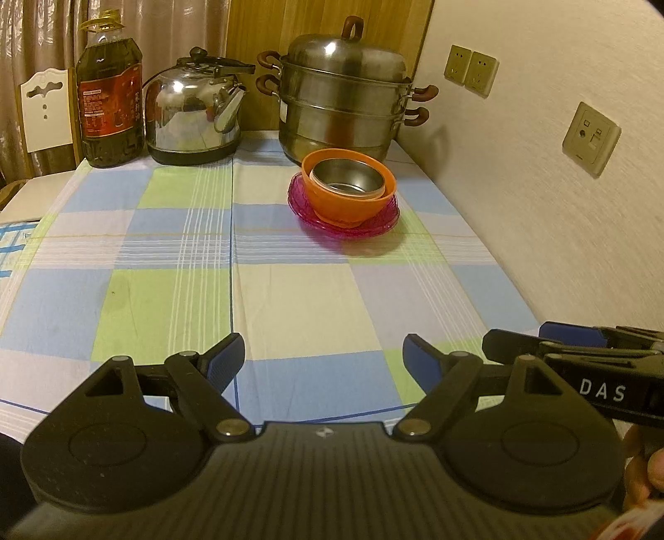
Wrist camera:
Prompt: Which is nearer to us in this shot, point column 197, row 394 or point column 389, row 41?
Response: point column 197, row 394

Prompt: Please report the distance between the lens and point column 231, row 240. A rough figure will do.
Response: 45 centimetres

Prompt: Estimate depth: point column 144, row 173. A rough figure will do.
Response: 55 centimetres

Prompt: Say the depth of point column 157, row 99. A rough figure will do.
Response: 50 centimetres

